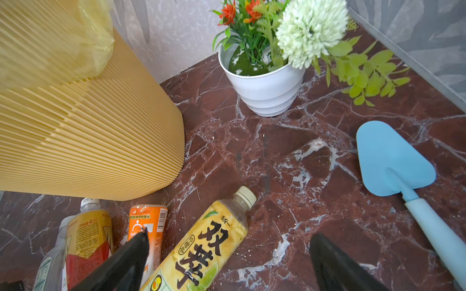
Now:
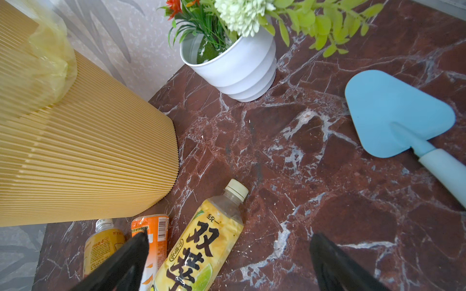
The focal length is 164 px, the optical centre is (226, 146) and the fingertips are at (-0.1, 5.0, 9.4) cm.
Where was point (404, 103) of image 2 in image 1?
[401, 155]
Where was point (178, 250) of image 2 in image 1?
[189, 245]
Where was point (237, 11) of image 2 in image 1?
[298, 47]
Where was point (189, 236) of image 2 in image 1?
[201, 234]
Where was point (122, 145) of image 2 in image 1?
[141, 131]
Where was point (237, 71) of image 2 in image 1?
[270, 91]
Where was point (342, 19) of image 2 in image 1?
[377, 79]
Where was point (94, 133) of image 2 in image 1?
[120, 112]
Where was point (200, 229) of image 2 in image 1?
[213, 229]
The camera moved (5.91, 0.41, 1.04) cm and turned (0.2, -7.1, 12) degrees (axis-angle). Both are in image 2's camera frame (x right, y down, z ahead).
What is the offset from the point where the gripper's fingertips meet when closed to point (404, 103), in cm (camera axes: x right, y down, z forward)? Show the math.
Match in image 1: (401, 155)
Lens distortion: small
With the camera's turn undone = (401, 155) rotated by (-0.2, 7.1, -12) degrees = (449, 112)
Disparity in x = 449 - 404 = 45 px
Pixels from centre = 449 - 226 = 223 px
Depth = (focal length · move right - pixels from centre · move ahead) / disparity = (164 · 5.91 - 223 · 1.04) / 45 = (969.24 - 231.92) / 45 = 737.32 / 45 = 16.4 cm
Right of the camera ≈ 17.8 cm
Down from the camera ≈ -4.1 cm
Offset = (right, down, depth) - fingertips = (17.8, -4.1, 16.4) - (-0.1, 5.0, 9.4) = (17.9, -9.1, 7.0) cm
Between the fingers? no
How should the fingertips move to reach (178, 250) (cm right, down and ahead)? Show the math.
Match in image 1: (189, 245)
Lens distortion: small
With the camera's turn undone = (189, 245) rotated by (-0.2, 7.1, -12) degrees = (231, 248)
Disparity in x = 231 - 178 = 53 px
Pixels from centre = 231 - 226 = 5 px
Depth = (focal length · move right - pixels from centre · move ahead) / disparity = (164 · 5.91 - 5 · 1.04) / 53 = (969.24 - 5.2) / 53 = 964.04 / 53 = 18.2 cm
Right of the camera ≈ -5.3 cm
Down from the camera ≈ 10.8 cm
Offset = (right, down, depth) - fingertips = (-5.3, 10.8, 18.2) - (-0.1, 5.0, 9.4) = (-5.2, 5.8, 8.8) cm
Between the fingers? no
